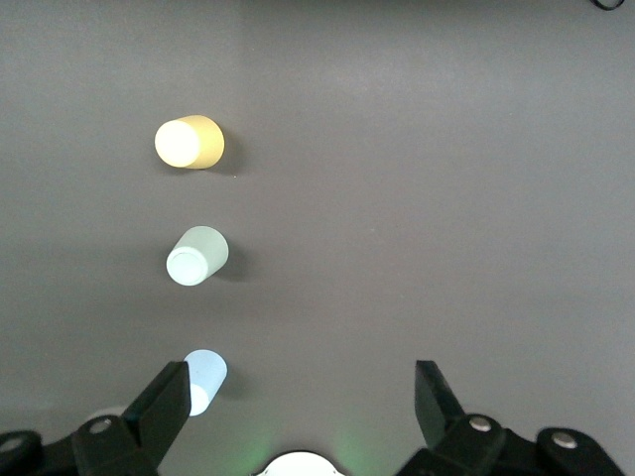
The scene depth at point x=80, y=289 is 612 millimetres.
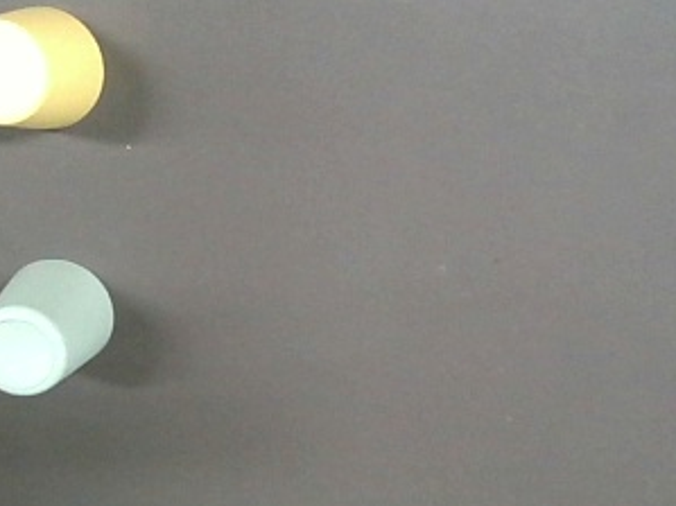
The scene depth at point x=91, y=249 is 586 millimetres.
